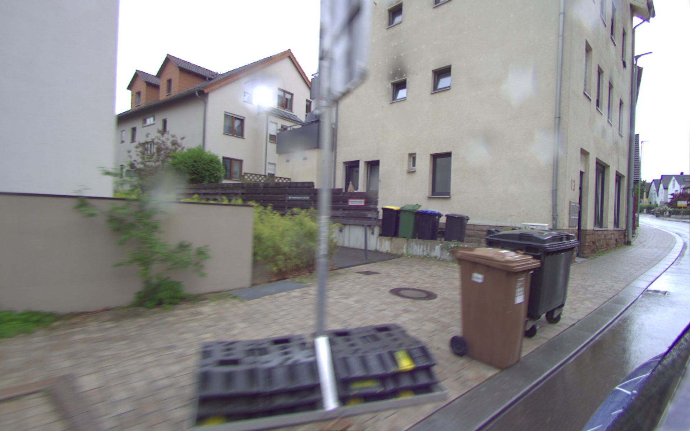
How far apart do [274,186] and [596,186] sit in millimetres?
10800

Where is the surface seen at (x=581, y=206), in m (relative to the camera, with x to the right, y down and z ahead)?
(6.87, -0.13, 10.16)

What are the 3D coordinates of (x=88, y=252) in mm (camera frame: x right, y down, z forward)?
(-3098, 484, 4393)

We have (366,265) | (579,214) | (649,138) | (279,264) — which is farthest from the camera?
(649,138)

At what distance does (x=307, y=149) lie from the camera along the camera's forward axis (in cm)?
1583

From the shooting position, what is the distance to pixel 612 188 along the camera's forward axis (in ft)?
43.5

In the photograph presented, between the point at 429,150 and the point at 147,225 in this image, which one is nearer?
the point at 147,225

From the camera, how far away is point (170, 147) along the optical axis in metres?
19.6

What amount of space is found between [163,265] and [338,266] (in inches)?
155

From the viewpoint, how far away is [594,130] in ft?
36.2

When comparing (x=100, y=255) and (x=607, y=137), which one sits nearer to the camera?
(x=100, y=255)

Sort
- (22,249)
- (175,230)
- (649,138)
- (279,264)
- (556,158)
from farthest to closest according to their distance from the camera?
(649,138) > (556,158) > (279,264) > (175,230) > (22,249)

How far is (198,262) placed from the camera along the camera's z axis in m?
5.35

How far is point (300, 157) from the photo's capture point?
16.2 meters

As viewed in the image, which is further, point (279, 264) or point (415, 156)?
point (415, 156)

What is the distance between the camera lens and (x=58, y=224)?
4.19 m

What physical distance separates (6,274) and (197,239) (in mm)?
2087

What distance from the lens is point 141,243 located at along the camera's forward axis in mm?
4712

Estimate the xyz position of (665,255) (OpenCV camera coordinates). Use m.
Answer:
(11.05, 1.44, 12.15)

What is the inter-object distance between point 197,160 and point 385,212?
10.8m

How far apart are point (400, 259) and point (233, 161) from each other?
16470 mm

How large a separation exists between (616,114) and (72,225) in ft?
55.7

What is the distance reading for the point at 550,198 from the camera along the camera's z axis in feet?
31.5
